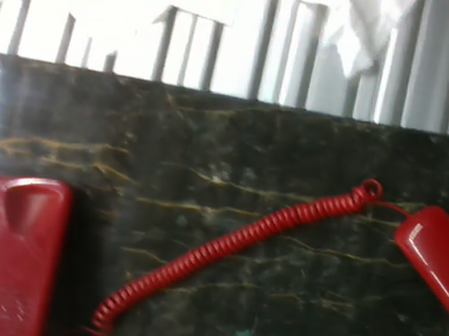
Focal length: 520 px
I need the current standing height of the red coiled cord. Its top is 0.021 metres up.
